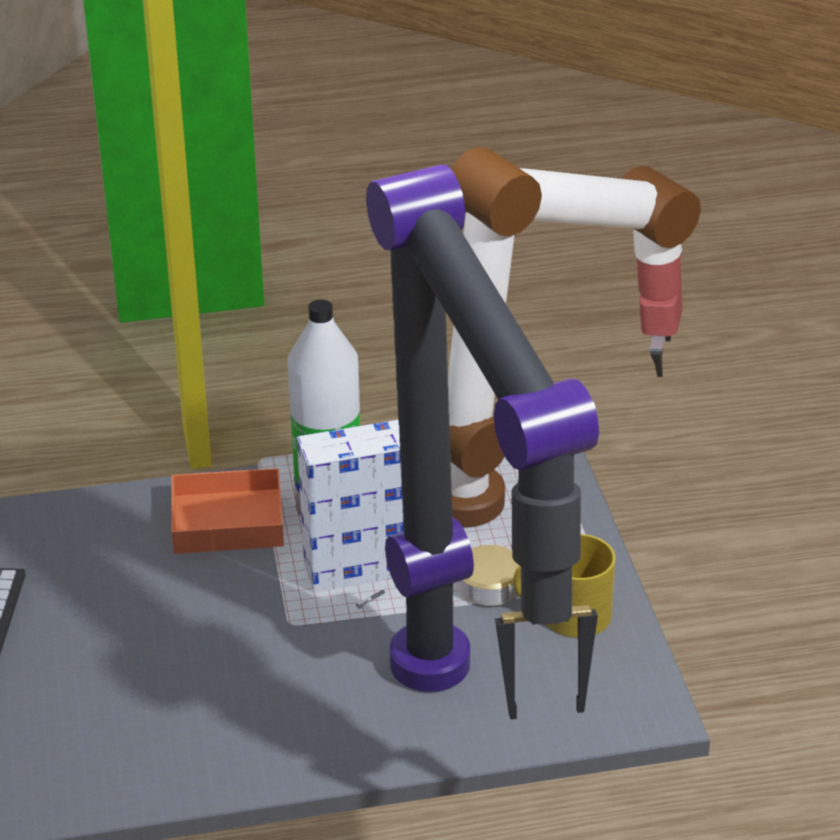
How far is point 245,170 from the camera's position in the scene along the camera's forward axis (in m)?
4.578

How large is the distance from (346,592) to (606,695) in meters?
0.363

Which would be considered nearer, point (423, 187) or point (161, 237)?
point (423, 187)

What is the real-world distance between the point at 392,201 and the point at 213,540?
0.711 meters

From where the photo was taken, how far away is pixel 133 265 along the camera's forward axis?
4.660m

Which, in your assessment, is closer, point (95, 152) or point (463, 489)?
point (463, 489)

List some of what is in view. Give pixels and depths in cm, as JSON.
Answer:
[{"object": "tray", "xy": [226, 511], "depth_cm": 277.1}]

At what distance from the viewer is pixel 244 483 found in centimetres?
279.7

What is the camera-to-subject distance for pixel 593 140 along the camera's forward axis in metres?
5.405

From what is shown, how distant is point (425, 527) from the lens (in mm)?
2377

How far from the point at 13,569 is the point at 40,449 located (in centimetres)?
172.5

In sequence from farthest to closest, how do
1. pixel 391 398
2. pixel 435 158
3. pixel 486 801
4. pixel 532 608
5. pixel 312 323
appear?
pixel 435 158
pixel 391 398
pixel 486 801
pixel 312 323
pixel 532 608

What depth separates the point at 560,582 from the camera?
2.131 meters

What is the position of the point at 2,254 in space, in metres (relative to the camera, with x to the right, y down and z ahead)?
(-0.982, -0.391, 4.986)

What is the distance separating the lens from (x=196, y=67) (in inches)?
173.74

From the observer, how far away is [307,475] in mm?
2534

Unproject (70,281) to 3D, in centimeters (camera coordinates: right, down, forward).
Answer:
(-80.7, -31.9, 488.5)

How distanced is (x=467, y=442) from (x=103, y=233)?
8.462 feet
